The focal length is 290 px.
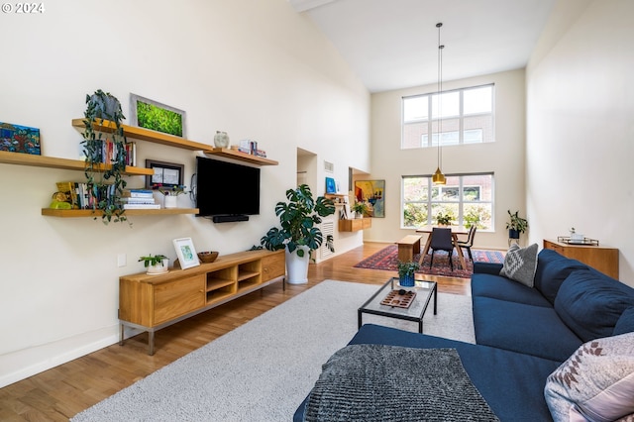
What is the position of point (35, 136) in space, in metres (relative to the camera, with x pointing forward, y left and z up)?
(2.05, 1.96, 0.52)

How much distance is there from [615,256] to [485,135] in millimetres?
5857

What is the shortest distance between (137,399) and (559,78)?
700cm

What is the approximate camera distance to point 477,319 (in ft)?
6.95

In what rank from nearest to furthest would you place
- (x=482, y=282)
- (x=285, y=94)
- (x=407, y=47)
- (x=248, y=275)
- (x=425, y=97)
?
(x=482, y=282), (x=248, y=275), (x=285, y=94), (x=407, y=47), (x=425, y=97)

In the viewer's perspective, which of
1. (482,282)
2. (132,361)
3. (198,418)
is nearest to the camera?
(198,418)

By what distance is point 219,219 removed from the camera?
3572 millimetres

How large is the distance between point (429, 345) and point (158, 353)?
2.12m

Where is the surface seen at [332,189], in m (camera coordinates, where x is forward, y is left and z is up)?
(6.55, -0.34, 0.47)

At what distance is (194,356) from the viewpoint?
7.60 feet

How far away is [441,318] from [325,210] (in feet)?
6.92

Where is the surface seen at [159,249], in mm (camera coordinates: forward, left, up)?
(2953, 1579, -384)

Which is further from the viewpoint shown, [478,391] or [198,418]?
[198,418]

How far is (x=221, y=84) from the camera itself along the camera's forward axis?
365cm

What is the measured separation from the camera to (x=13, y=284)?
6.57ft

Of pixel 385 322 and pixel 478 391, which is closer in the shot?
pixel 478 391

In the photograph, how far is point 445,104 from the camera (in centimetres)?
866

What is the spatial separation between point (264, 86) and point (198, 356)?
3690 millimetres

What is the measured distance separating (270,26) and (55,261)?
13.8ft

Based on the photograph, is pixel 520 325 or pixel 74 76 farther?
pixel 74 76

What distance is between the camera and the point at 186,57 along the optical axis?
3.18 m

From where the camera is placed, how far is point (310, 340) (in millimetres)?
2594

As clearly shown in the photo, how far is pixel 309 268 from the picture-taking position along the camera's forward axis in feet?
17.9
